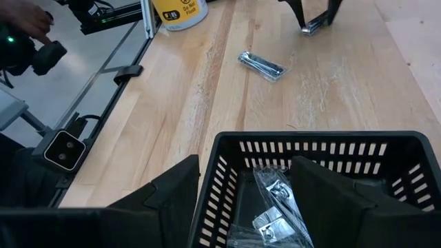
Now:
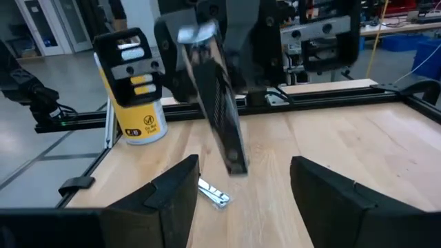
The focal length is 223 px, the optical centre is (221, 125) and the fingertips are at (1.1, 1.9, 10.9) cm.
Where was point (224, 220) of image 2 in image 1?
[279, 91]
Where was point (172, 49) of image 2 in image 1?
out of view
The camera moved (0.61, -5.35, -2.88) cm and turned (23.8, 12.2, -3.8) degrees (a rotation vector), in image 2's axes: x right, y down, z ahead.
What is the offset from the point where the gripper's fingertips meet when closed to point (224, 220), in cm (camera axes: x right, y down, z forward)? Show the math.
Match in image 1: (279, 91)
Lens distortion: small
Corrected for the turn = (279, 91) rotated by (-23.8, -12.2, 3.8) degrees = (229, 188)
Parallax in y = 188 - 220 = -32 px
Pixels from centre = 188 - 125 = 63 px
Depth = (focal length · move down - pixels from centre · move ahead) / parallax = (223 · (-5.35) - 63 · (-2.88)) / (-32) = (-1193.05 - (-181.44)) / (-32) = -1011.61 / (-32) = 31.6 cm
Right of the camera = (x - centre x) · depth / focal length = (224 - 221) · 31.6 / 223 = 0.4 cm
Down from the camera = (y - centre y) · depth / focal length = (220 - 125) · 31.6 / 223 = 13.5 cm
From the fingertips = (right, down, depth) - fingertips = (0.4, 13.5, 31.6) - (1.1, 1.9, 10.9) = (-0.7, 11.6, 20.7) cm
If I closed now, would that point be between the fingertips? no
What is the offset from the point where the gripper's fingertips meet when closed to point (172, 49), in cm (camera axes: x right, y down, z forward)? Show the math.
Match in image 1: out of view, so can't triangulate
Estimated depth ≈ 14.3 cm
Right of the camera = (x - centre x) · depth / focal length = (172 - 221) · 14.3 / 223 = -3.1 cm
Down from the camera = (y - centre y) · depth / focal length = (49 - 125) · 14.3 / 223 = -4.9 cm
From the fingertips = (right, down, depth) - fingertips = (-3.1, -4.9, 14.3) - (1.1, 1.9, 10.9) = (-4.2, -6.8, 3.4) cm
If I closed now, would that point be between the fingertips? no
